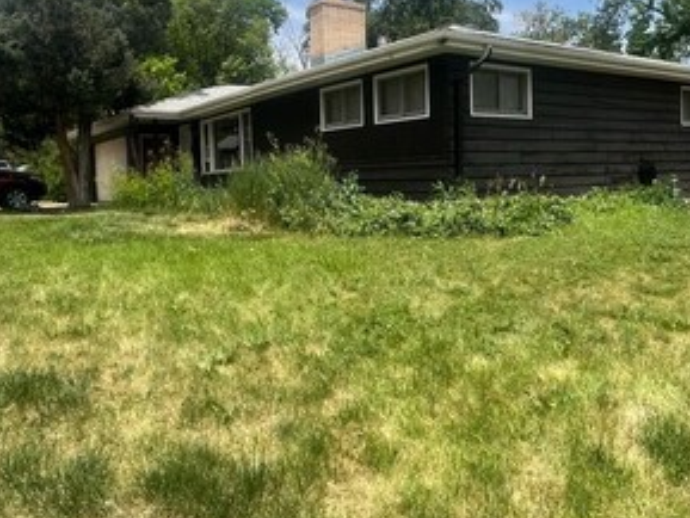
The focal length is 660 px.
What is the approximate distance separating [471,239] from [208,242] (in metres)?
3.46

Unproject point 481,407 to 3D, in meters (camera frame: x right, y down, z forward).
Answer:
(0.68, 0.72, 3.33)

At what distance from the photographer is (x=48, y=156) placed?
27.4 meters

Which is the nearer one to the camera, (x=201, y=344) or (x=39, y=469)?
(x=39, y=469)

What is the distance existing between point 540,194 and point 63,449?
991 centimetres

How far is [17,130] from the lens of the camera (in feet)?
72.4

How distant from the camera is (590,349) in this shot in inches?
160

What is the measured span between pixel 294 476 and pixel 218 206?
9723 millimetres

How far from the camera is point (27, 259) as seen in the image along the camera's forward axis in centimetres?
819

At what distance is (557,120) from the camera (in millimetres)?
12254

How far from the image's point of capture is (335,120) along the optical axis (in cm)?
1349

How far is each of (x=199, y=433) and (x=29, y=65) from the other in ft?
60.7

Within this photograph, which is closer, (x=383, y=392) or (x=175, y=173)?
(x=383, y=392)

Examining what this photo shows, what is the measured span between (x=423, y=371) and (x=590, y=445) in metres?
1.13

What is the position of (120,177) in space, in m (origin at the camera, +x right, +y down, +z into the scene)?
(-5.77, -2.15, 17.32)

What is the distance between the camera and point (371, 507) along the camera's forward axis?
255 centimetres

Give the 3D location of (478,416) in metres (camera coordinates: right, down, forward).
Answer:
(0.65, 0.74, 3.22)

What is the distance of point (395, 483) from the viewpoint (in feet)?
8.84

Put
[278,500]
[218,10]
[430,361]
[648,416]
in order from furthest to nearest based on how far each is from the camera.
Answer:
1. [218,10]
2. [430,361]
3. [648,416]
4. [278,500]

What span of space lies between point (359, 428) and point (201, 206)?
33.3 ft

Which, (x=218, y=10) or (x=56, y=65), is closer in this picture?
(x=56, y=65)

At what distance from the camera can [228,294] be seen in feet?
18.6

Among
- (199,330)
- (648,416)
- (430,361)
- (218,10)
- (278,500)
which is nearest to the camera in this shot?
(278,500)
